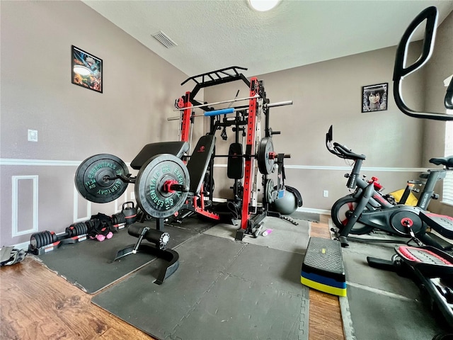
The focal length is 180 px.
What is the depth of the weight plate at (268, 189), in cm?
268.2
